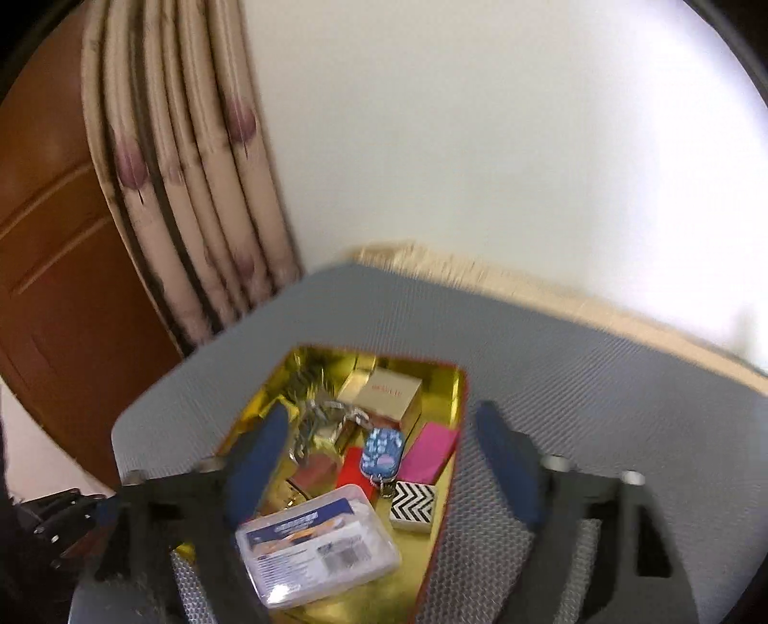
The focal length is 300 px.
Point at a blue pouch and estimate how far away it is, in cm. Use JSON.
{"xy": [382, 452], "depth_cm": 20.2}
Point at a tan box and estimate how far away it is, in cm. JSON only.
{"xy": [389, 393], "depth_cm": 24.4}
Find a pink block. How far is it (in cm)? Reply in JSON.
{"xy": [426, 454], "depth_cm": 22.5}
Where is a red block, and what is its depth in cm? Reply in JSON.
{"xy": [353, 472], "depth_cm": 21.5}
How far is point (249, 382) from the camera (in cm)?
33.4
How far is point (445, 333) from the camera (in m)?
0.367
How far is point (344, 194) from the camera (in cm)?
57.7
